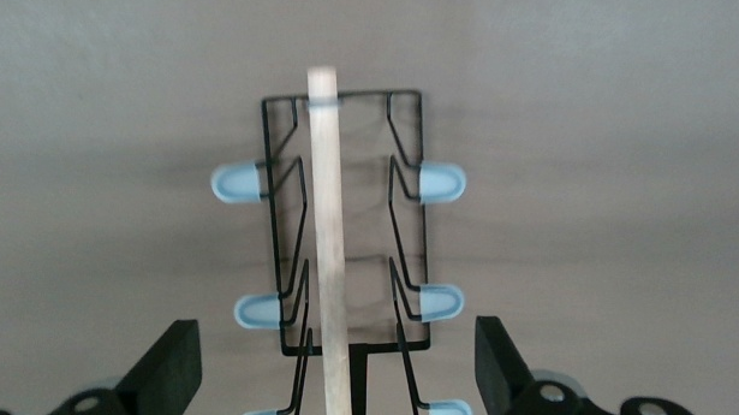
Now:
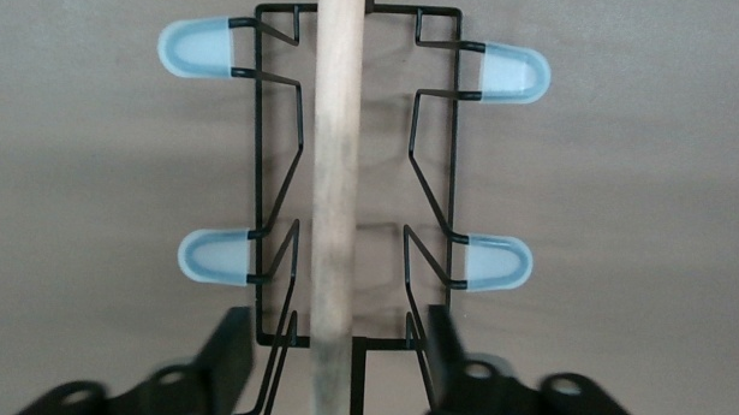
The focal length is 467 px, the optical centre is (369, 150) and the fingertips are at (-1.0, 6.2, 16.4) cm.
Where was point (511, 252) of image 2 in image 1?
[449, 294]
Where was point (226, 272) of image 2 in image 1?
[265, 321]
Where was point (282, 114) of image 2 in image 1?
[289, 179]
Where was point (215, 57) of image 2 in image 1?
[248, 187]
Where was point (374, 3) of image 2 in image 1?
[353, 92]
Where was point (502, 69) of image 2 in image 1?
[433, 179]
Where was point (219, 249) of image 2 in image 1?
[260, 307]
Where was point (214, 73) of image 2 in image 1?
[249, 199]
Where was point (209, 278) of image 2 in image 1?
[255, 325]
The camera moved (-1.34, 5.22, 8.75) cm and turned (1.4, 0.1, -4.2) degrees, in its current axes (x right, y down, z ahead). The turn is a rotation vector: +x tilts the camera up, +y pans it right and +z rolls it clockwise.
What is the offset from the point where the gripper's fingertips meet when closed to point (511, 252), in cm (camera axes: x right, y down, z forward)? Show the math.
Match in image 1: (449, 294)
Lens distortion: small
Corrected for the turn = (449, 294) rotated by (-1.4, -0.1, 4.2) degrees = (438, 312)
Parallax in x = 438 − 511 = -73 px
Pixels from centre = 438 − 369 = 69 px
Depth = (focal length × move right − pixels from centre × move ahead) ÷ parallax = (467 × (-1.34) − 69 × 8.75) ÷ (-73) = (-625.78 − 603.75) ÷ (-73) = -1229.53 ÷ (-73) = 16.8 cm
Right of the camera = (x − centre x) × depth ÷ focal length = (511 − 369) × 16.8 ÷ 467 = 5.1 cm
Down from the camera = (y − centre y) × depth ÷ focal length = (252 − 150) × 16.8 ÷ 467 = 3.7 cm
Offset = (right, down, depth) − fingertips = (5.1, 3.7, 16.8) − (-1.0, 6.2, 16.4) = (6.1, -2.5, 0.4) cm
Between the fingers? no
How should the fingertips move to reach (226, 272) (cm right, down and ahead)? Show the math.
Match in image 1: (265, 321)
Lens distortion: small
Corrected for the turn = (265, 321) rotated by (-1.4, -0.1, 4.2) degrees = (250, 326)
Parallax in y = 326 − 272 = 54 px
Pixels from centre = 326 − 150 = 176 px
Depth = (focal length × move down − pixels from centre × move ahead) ÷ parallax = (467 × 5.22 − 176 × 8.75) ÷ 54 = (2437.74 − 1540) ÷ 54 = 897.74 ÷ 54 = 16.6 cm
Right of the camera = (x − centre x) × depth ÷ focal length = (226 − 369) × 16.6 ÷ 467 = -5.1 cm
Down from the camera = (y − centre y) × depth ÷ focal length = (272 − 150) × 16.6 ÷ 467 = 4.3 cm
Offset = (right, down, depth) − fingertips = (-5.1, 4.3, 16.6) − (-1.0, 6.2, 16.4) = (-4.1, -1.9, 0.2) cm
Between the fingers? no
